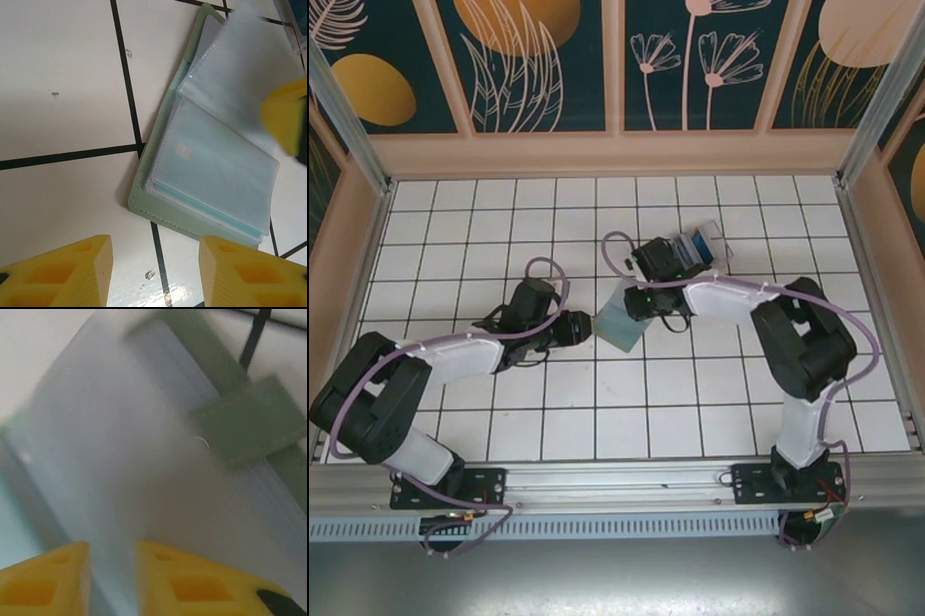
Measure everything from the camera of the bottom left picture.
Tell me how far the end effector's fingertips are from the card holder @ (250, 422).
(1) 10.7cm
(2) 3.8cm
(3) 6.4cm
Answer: (3)
